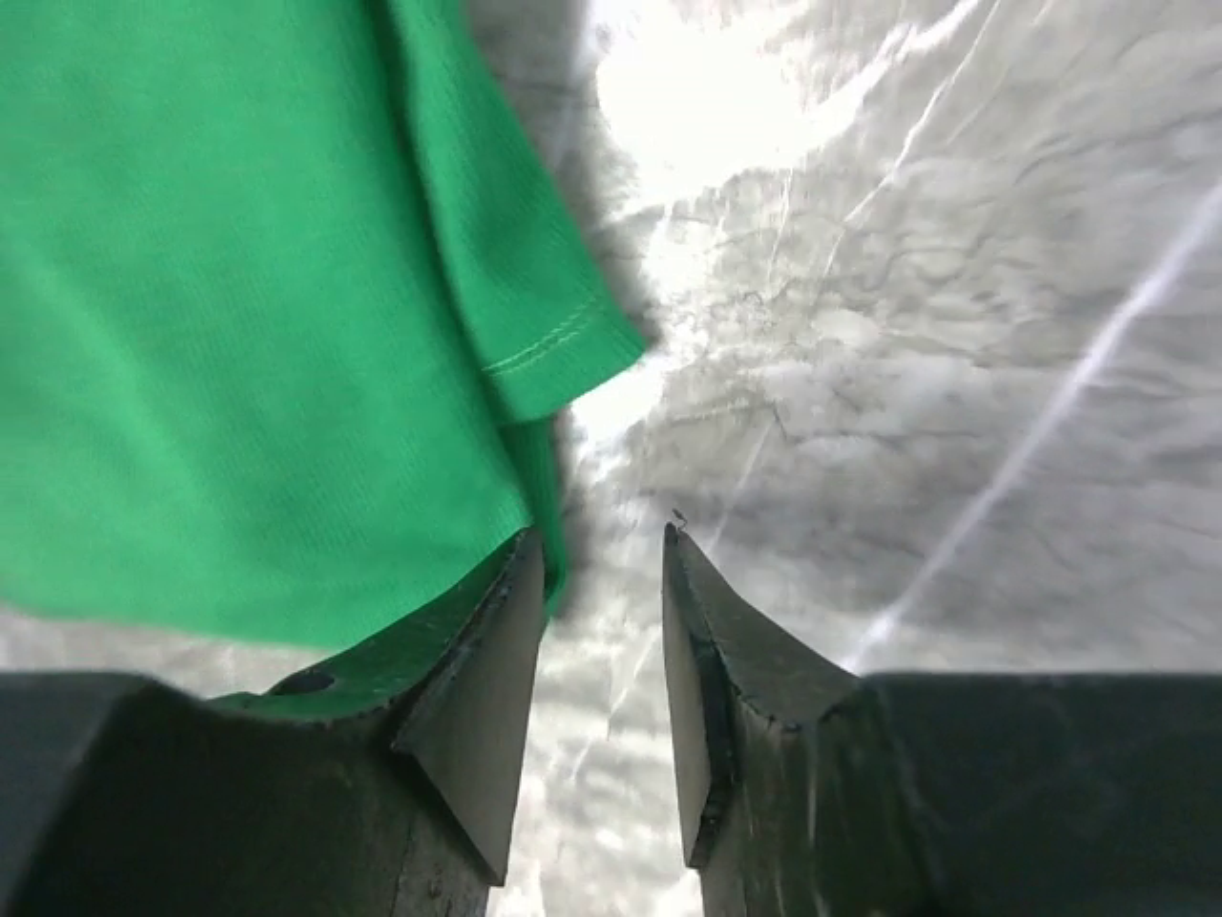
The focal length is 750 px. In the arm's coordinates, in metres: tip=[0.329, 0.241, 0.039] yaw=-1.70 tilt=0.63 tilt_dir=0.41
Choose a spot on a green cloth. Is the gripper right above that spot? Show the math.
Green cloth: at (308, 304)
Going straight down, the gripper lands at: (639, 503)
Offset right in the picture ~ -0.056 m
Offset up in the picture ~ 0.046 m
Picture right, in the arm's axes = (cos(yaw), sin(yaw)) = (cos(-1.70), sin(-1.70)) = (-0.129, -0.992)
Picture up, in the arm's axes = (-sin(yaw), cos(yaw)) = (0.992, -0.129)
Move = offset right * picture right + offset up * picture up = -0.056 * (-0.129, -0.992) + 0.046 * (0.992, -0.129) = (0.053, 0.050) m
New position = tip + move = (0.329, 0.241) + (0.053, 0.050) = (0.382, 0.291) m
Length of the move = sqrt(0.053**2 + 0.050**2) = 0.073 m
Lined up (within 0.02 m)? 0.073 >= 0.02, so no
